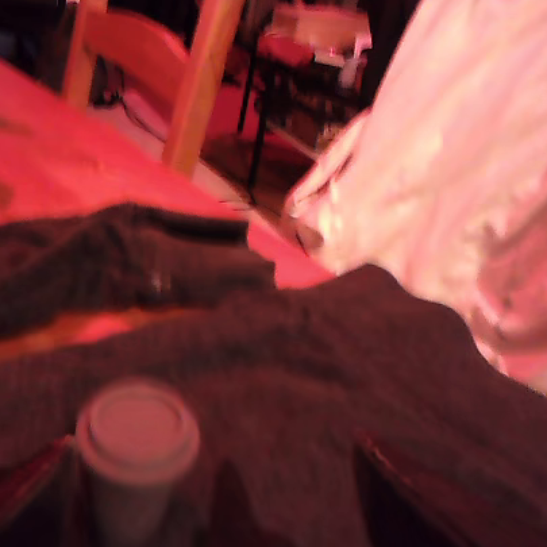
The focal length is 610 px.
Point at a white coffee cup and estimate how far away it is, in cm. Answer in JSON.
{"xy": [137, 430], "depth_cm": 17.4}
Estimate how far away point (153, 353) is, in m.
0.25
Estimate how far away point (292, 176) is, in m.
2.53
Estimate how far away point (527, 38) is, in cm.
41.2
